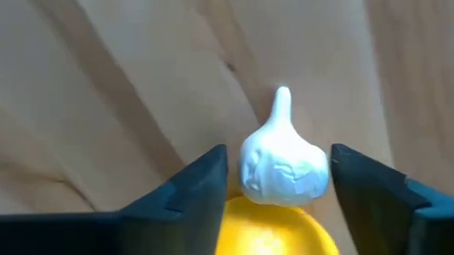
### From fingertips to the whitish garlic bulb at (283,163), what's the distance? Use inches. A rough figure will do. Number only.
1

